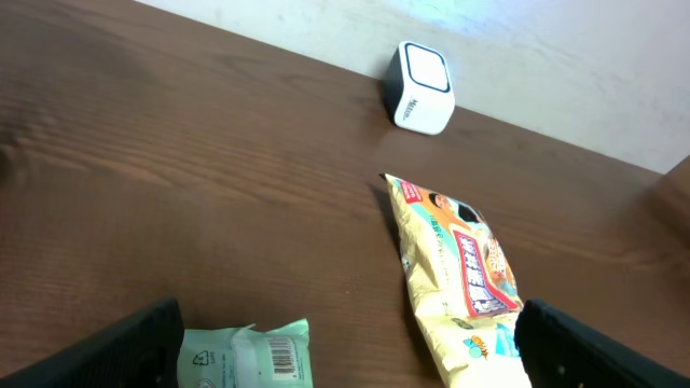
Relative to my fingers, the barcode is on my left.
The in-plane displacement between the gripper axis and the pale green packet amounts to 0.06 meters to the left and 0.09 meters down.
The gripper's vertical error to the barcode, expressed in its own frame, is 0.10 meters down.
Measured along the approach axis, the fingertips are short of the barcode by 0.08 meters.
